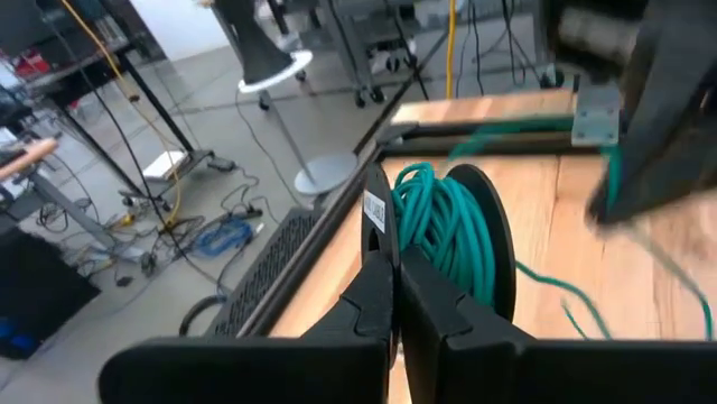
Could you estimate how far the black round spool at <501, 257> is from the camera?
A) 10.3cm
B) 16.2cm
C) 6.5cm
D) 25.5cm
A
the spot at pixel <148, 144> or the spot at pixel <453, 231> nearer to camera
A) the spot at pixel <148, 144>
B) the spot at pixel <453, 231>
B
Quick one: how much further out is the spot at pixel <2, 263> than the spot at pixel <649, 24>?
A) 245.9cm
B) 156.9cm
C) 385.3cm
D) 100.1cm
B
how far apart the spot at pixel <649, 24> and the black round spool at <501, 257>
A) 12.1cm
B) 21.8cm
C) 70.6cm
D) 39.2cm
A
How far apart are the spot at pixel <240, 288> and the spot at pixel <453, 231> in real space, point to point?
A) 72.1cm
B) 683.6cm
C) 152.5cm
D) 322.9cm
A
